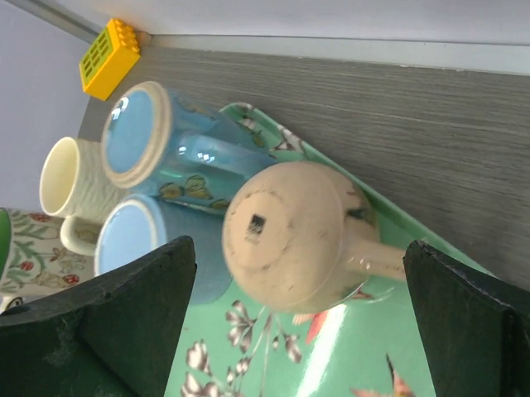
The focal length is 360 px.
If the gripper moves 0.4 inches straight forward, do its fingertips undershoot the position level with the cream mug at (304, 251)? yes
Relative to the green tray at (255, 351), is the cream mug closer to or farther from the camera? closer
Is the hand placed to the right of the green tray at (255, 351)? yes
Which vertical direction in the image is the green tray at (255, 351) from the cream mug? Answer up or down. down
